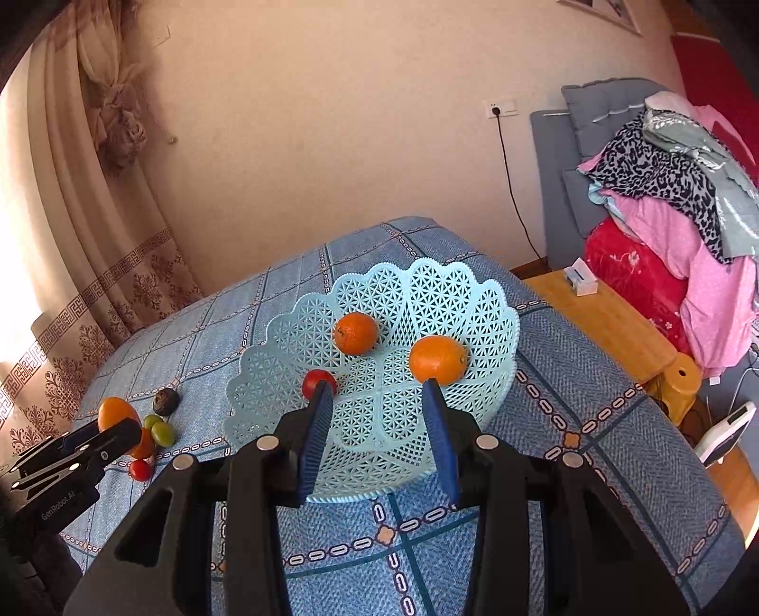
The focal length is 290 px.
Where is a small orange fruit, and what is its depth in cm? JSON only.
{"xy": [439, 358], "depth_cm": 18.9}
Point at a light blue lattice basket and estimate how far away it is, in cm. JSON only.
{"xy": [378, 448], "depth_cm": 18.2}
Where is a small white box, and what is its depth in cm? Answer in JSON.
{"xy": [578, 275], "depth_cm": 85.1}
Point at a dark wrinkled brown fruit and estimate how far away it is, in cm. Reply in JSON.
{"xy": [167, 398], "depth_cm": 27.9}
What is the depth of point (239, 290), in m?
0.521
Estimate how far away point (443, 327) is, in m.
0.239
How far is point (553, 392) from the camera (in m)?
0.171
